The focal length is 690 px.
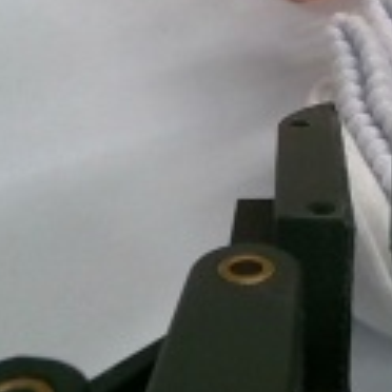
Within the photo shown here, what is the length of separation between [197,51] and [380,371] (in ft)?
0.289

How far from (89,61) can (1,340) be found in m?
0.067

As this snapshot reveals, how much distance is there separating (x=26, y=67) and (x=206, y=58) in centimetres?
4.4

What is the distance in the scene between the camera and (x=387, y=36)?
0.179 metres

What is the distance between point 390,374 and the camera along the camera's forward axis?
0.460 feet

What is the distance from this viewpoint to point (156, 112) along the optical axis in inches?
6.26

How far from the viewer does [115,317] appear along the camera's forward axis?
13.2 centimetres

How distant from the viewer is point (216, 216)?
14.9 centimetres

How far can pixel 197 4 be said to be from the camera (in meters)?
0.182

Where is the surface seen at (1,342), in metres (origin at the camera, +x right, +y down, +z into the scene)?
(-0.032, 0.025, 0.124)

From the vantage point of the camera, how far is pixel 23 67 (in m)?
0.155

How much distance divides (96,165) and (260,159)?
1.51 inches

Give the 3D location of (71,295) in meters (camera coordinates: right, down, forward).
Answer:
(-0.022, 0.018, 0.131)

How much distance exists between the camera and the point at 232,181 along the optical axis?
15.5cm

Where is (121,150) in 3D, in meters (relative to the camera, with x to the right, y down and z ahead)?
(-0.015, -0.010, 0.151)

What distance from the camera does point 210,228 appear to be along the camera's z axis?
0.147 metres
